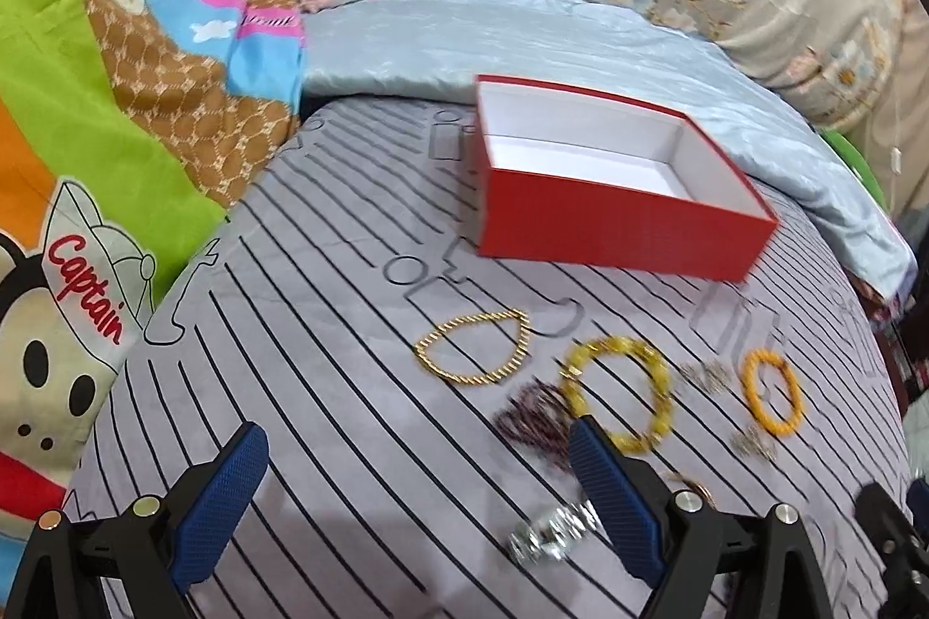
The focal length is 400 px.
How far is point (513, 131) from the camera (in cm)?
35.5
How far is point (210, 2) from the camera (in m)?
0.374
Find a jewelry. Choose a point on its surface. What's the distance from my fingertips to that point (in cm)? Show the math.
Where the fingertips would meet: pixel (413, 411), depth ~ 13.1 cm
Jewelry: pixel (495, 377), depth ~ 20.0 cm
Ahead = object depth - fingertip depth = 20.0 - 13.1 = 6.9 cm
Right of the fingertips ~ 4.2 cm
Down from the fingertips ~ 0.1 cm
Total distance = sqrt(ahead**2 + right**2 + down**2) = sqrt(6.9**2 + 4.2**2 + 0.1**2) = 8.1 cm
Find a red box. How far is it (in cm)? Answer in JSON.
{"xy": [583, 199], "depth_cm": 20.7}
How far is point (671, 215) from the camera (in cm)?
20.4
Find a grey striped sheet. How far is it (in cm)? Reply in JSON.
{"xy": [366, 594], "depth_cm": 13.5}
